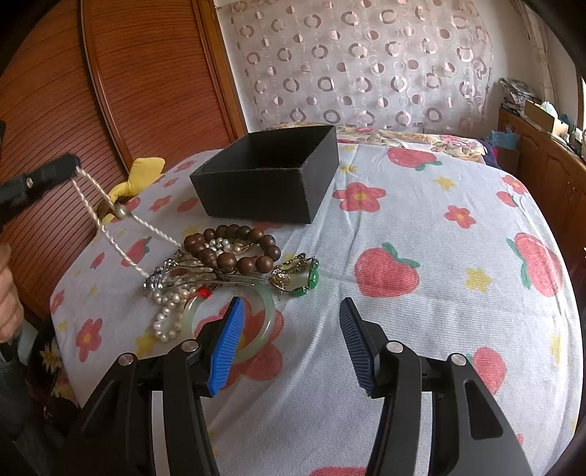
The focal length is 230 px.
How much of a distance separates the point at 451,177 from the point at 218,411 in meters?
0.33

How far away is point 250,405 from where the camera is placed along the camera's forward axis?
104 mm

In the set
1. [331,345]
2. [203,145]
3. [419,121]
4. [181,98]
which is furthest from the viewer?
[419,121]

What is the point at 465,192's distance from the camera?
7.83 inches

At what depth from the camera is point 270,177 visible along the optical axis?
17.7 cm

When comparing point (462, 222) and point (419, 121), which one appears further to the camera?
point (419, 121)

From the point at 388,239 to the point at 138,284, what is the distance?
243mm

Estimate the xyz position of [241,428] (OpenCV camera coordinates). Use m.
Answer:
(-0.028, 0.101, 0.093)

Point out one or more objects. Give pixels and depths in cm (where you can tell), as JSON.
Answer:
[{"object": "jade bangle", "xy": [264, 311]}, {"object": "pearl necklace", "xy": [176, 298]}, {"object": "black open box", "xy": [271, 176], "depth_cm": 17.7}, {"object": "wooden headboard", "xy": [110, 92]}]

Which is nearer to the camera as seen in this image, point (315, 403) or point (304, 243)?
point (315, 403)

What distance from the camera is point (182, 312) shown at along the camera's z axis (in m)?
0.16

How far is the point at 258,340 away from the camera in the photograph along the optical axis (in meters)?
0.13

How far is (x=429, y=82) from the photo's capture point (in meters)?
1.19

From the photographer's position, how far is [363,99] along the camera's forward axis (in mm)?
1556

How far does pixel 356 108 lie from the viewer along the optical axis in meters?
1.64

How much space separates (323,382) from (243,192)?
6.61 inches

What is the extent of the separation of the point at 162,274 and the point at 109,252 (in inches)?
7.22

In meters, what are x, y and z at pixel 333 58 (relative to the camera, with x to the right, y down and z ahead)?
(0.345, -1.565, 1.370)
